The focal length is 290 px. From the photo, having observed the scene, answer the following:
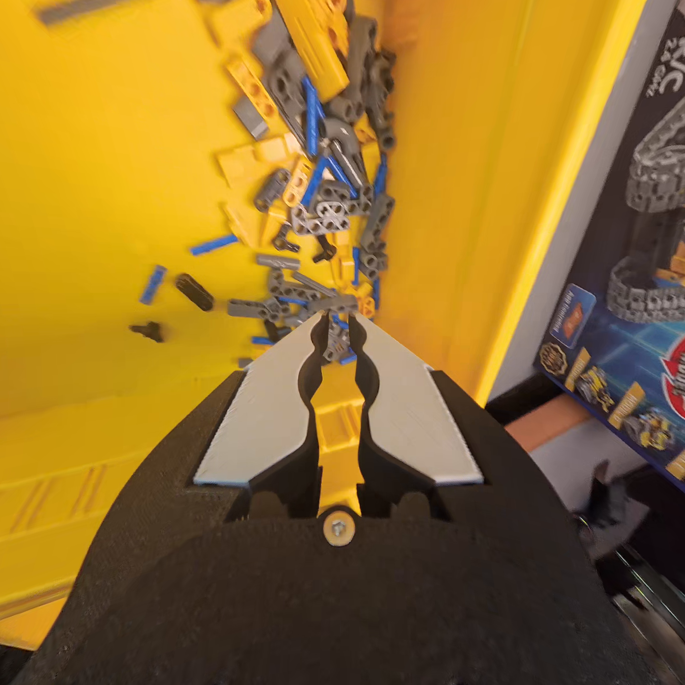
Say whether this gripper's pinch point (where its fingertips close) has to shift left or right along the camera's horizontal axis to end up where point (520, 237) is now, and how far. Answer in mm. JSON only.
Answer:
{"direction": "right", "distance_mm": 56}

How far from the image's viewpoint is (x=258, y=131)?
0.126 m

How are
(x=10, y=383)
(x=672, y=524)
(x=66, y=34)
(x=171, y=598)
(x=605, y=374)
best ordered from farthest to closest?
(x=672, y=524) > (x=605, y=374) > (x=10, y=383) > (x=66, y=34) > (x=171, y=598)

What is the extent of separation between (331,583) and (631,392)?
0.884ft

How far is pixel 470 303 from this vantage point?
11.7 cm

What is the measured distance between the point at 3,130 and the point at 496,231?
0.616 feet

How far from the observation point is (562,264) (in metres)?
0.233

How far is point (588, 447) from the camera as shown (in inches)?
12.41

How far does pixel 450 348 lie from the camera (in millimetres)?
135

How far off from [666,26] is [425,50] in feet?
0.528

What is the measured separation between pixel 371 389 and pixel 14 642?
1.257ft

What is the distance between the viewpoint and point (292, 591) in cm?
4.4

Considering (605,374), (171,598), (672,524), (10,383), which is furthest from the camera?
(672,524)

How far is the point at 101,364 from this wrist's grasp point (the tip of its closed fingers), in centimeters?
14.9

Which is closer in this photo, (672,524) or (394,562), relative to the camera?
(394,562)

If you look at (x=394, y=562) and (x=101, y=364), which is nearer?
(x=394, y=562)

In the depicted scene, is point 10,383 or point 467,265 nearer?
point 467,265

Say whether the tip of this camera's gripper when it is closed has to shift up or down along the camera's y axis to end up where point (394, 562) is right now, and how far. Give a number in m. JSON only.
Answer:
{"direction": "down", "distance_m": 0.051}

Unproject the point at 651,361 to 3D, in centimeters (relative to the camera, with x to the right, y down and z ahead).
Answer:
(20.8, 1.3, 19.3)

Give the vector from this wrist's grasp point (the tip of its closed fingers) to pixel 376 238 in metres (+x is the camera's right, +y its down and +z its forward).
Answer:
(0.019, -0.045, 0.011)

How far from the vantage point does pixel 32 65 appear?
104 mm

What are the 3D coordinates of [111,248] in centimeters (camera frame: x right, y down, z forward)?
(-11.2, -4.6, 14.0)

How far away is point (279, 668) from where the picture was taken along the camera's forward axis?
0.038 meters

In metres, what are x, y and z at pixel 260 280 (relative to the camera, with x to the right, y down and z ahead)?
(-0.048, -0.037, 0.170)

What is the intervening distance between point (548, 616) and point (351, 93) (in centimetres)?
16.9

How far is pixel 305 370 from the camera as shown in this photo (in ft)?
0.314

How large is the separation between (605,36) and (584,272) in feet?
0.695
